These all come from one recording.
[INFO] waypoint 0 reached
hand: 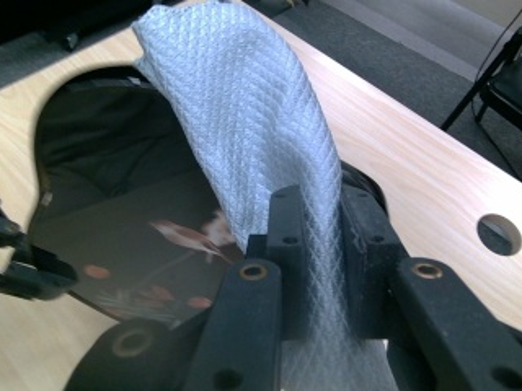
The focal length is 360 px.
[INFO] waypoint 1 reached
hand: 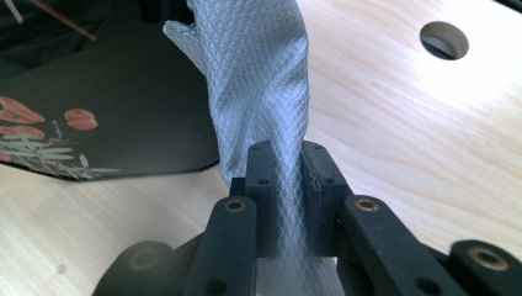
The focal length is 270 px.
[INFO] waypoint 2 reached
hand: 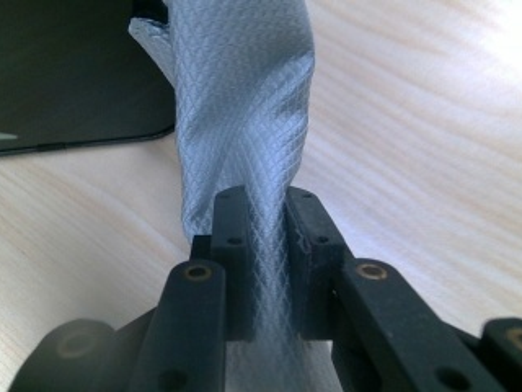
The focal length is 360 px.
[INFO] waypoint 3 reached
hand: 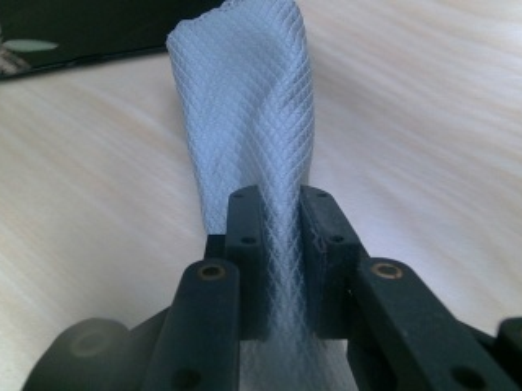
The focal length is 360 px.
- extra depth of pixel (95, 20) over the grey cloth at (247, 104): 3.4 cm
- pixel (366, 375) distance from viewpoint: 6.8 cm
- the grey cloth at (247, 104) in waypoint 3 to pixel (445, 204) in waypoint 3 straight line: 8.9 cm
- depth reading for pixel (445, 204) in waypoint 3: 14.2 cm
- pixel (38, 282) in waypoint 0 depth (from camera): 22.9 cm
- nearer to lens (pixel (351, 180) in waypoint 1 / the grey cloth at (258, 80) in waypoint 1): The grey cloth at (258, 80) in waypoint 1
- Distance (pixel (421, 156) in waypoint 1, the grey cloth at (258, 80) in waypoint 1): 18.8 cm
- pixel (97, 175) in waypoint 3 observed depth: 14.9 cm
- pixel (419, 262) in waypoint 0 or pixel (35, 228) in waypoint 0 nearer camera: Pixel (419, 262) in waypoint 0
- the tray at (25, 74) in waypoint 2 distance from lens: 11.2 cm
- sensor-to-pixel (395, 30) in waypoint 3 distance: 16.6 cm
